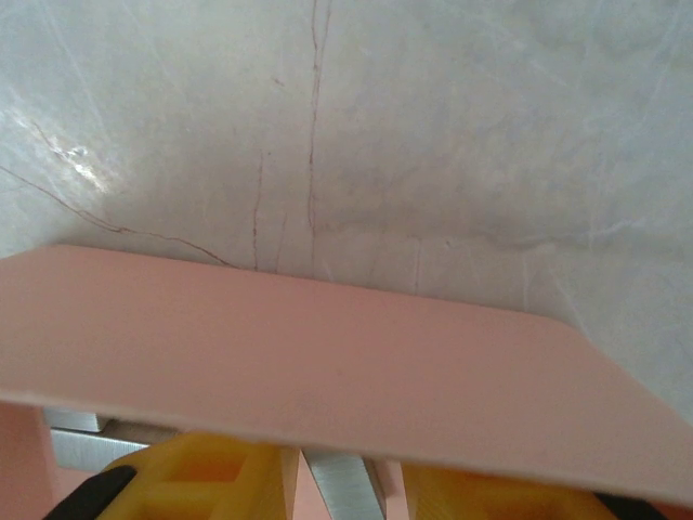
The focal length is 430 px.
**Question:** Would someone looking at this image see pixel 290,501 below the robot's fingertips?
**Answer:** Yes.

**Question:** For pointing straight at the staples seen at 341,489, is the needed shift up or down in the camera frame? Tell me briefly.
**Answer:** Needs to go down.

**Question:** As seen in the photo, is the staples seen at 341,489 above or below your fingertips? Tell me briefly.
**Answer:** In the photo, the staples seen at 341,489 is below the fingertips.

